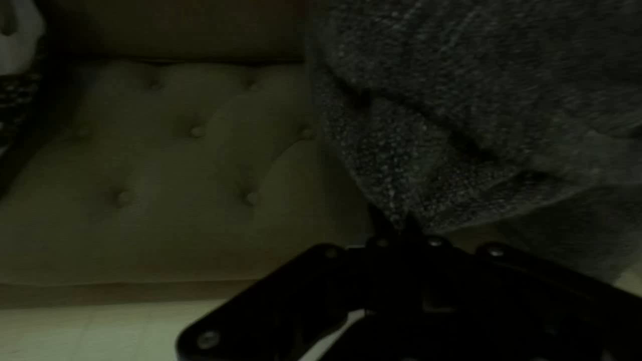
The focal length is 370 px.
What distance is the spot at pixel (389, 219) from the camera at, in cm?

14.5 cm

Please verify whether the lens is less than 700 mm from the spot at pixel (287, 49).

yes

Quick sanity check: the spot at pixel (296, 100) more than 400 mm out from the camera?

yes

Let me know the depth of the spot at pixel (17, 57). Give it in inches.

16.4 in

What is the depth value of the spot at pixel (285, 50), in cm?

57.0 cm

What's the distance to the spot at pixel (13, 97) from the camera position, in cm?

42.0 cm

